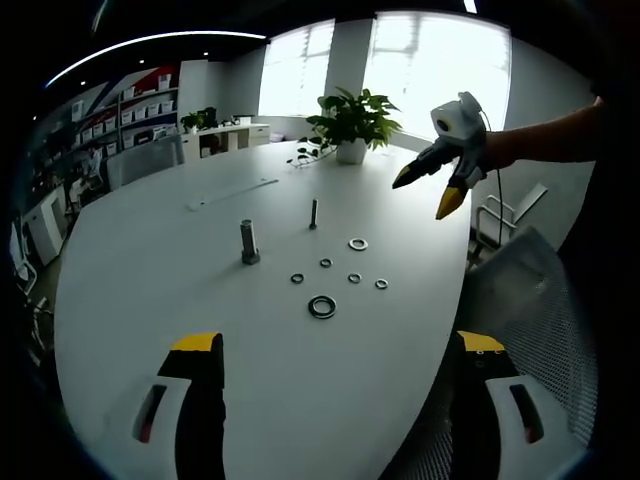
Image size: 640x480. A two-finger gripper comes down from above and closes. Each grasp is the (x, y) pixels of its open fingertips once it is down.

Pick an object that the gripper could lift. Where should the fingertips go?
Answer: [[237, 244], [259, 236]]

